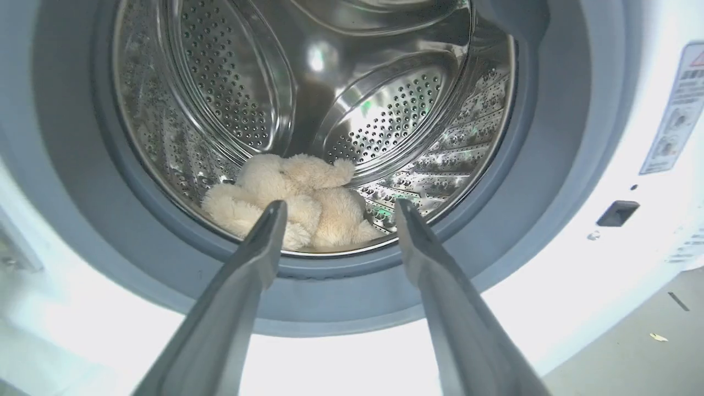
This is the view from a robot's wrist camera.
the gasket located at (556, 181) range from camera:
0.159 metres
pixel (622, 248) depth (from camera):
0.191 metres
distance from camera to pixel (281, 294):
0.257 metres
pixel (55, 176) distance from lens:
0.141 metres
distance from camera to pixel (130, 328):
0.230 metres
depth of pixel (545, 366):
0.286 metres
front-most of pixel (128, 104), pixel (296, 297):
Pixel (128, 104)
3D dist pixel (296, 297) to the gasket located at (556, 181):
0.229 metres
